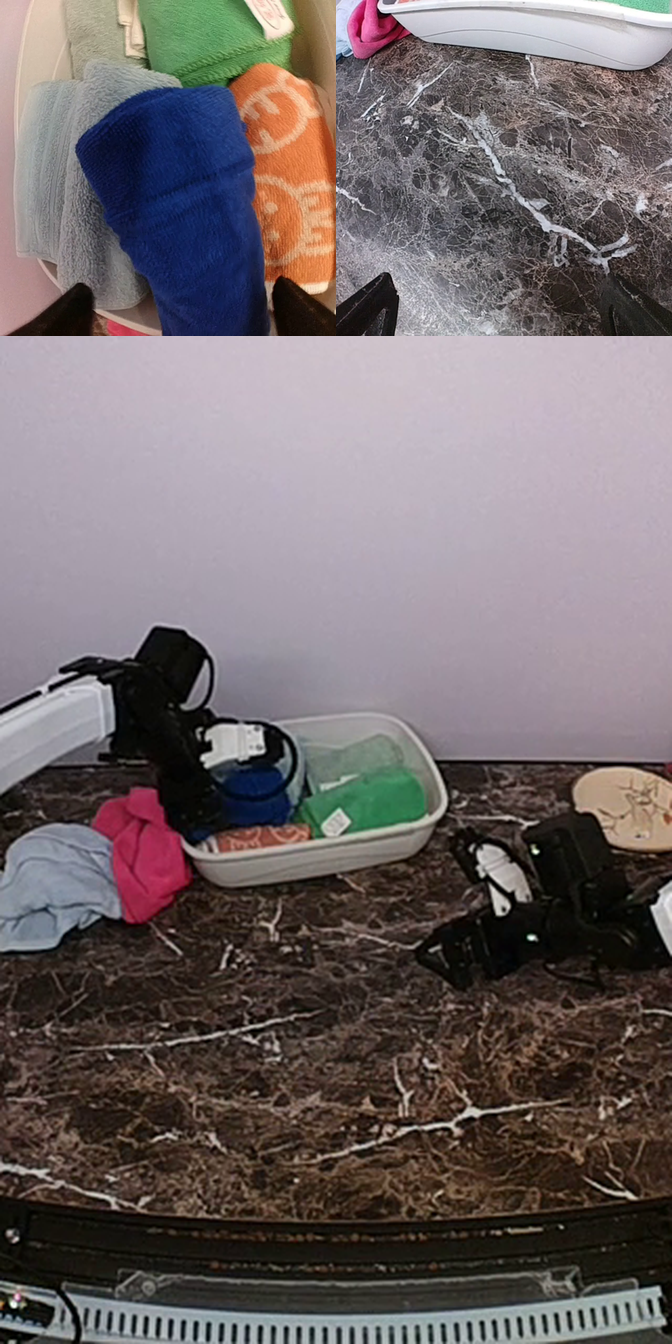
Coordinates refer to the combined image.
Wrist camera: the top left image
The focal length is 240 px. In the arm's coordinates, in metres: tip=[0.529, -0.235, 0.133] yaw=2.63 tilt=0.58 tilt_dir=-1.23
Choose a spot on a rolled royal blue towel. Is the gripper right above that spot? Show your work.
Rolled royal blue towel: at (177, 210)
Where the gripper would land: (184, 296)
Offset right in the image: about -0.002 m
Offset up in the image: about 0.038 m
Image right, in the arm's axes = (cos(yaw), sin(yaw)) = (cos(2.63), sin(2.63)) = (-0.872, 0.490)
Image up, in the arm's axes = (-sin(yaw), cos(yaw)) = (-0.490, -0.872)
Move = offset right * image right + offset up * image up = -0.002 * (-0.872, 0.490) + 0.038 * (-0.490, -0.872) = (-0.017, -0.034) m
Goal = tip + move = (0.529, -0.235) + (-0.017, -0.034) = (0.512, -0.269) m
Distance to move = sqrt((-0.017)^2 + (-0.034)^2) = 0.038 m
Lined up (within 0.02 m)? 0.038 >= 0.02, so no
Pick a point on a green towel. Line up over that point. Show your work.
Green towel: at (212, 35)
Where the gripper would land: (184, 296)
Offset right in the image: about 0.002 m
Offset up in the image: about 0.127 m
Image right, in the arm's axes = (cos(yaw), sin(yaw)) = (cos(2.63), sin(2.63)) = (-0.872, 0.490)
Image up, in the arm's axes = (-sin(yaw), cos(yaw)) = (-0.490, -0.872)
Move = offset right * image right + offset up * image up = 0.002 * (-0.872, 0.490) + 0.127 * (-0.490, -0.872) = (-0.064, -0.110) m
Goal = tip + move = (0.529, -0.235) + (-0.064, -0.110) = (0.465, -0.345) m
Distance to move = sqrt((-0.064)^2 + (-0.110)^2) = 0.127 m
Already lined up (within 0.02 m)? 0.127 >= 0.02, so no
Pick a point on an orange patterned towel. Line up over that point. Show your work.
Orange patterned towel: at (289, 160)
Where the gripper would land: (184, 296)
Offset right in the image: about 0.039 m
Offset up in the image: about 0.056 m
Image right, in the arm's axes = (cos(yaw), sin(yaw)) = (cos(2.63), sin(2.63)) = (-0.872, 0.490)
Image up, in the arm's axes = (-sin(yaw), cos(yaw)) = (-0.490, -0.872)
Move = offset right * image right + offset up * image up = 0.039 * (-0.872, 0.490) + 0.056 * (-0.490, -0.872) = (-0.061, -0.030) m
Goal = tip + move = (0.529, -0.235) + (-0.061, -0.030) = (0.468, -0.265) m
Distance to move = sqrt((-0.061)^2 + (-0.030)^2) = 0.068 m
Already lined up (within 0.02 m)? 0.068 >= 0.02, so no
